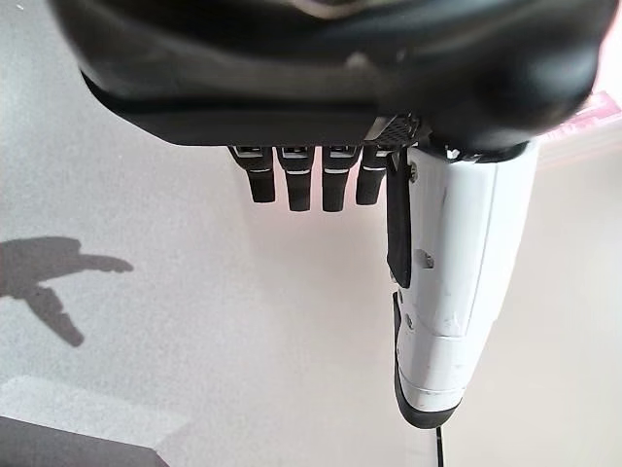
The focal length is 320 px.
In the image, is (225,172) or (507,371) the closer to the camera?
(225,172)

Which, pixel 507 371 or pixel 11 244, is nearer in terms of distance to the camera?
pixel 11 244

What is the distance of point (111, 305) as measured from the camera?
1.731 ft

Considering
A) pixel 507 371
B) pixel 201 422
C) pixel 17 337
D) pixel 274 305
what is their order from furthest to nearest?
pixel 507 371 → pixel 274 305 → pixel 201 422 → pixel 17 337

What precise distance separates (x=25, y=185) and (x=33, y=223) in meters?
0.06

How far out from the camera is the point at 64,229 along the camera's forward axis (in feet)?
1.62

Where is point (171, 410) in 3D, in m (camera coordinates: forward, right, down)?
(0.576, -0.271, 0.331)

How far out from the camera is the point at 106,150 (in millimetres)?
569

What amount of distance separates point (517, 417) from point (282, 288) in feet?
4.19

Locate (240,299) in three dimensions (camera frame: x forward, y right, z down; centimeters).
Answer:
(76.1, -19.1, 16.9)

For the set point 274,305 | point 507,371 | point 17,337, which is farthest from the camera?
point 507,371

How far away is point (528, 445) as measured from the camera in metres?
1.33

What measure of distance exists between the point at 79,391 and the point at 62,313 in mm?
119

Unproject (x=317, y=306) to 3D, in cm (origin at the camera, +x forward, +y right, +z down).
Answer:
(101.2, -0.9, 25.0)

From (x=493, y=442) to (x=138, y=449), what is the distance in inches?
58.10

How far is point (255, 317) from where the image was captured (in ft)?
2.59

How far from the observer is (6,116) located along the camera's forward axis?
1.518 ft

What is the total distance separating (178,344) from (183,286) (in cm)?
11.2

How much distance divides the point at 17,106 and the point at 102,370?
427 mm

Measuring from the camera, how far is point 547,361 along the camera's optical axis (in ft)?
4.71

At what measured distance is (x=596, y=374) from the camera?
4.483 ft

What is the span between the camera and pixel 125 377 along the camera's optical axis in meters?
0.53

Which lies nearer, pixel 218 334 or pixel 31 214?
pixel 31 214
